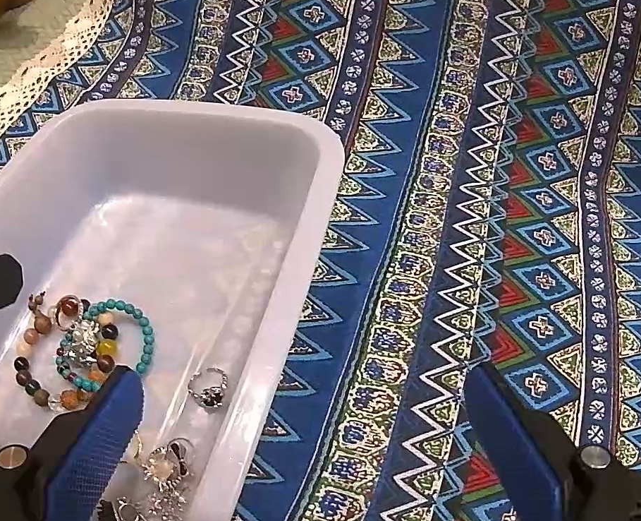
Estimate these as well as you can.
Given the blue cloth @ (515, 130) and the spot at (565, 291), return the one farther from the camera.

The blue cloth @ (515, 130) is the farther one.

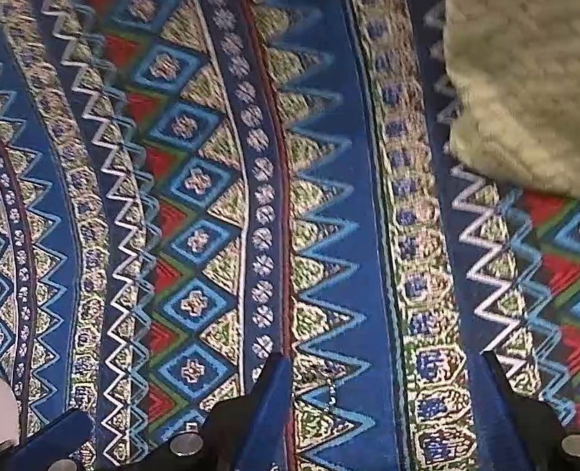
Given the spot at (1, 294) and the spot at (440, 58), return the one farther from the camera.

The spot at (1, 294) is the farther one.

